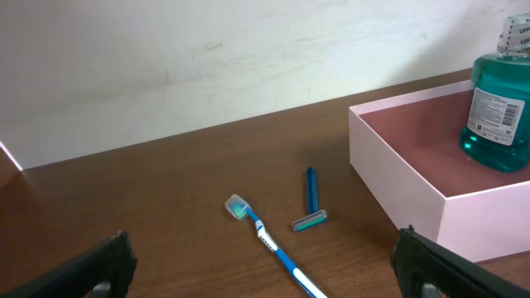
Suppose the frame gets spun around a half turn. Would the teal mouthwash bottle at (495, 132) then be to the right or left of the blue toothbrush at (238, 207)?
left
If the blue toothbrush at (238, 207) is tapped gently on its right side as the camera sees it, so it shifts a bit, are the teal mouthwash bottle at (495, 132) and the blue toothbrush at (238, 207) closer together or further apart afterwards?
further apart
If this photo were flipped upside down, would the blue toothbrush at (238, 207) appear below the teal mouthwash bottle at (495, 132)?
no
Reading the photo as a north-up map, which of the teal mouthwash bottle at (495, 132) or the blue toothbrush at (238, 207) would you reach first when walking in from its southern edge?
the blue toothbrush
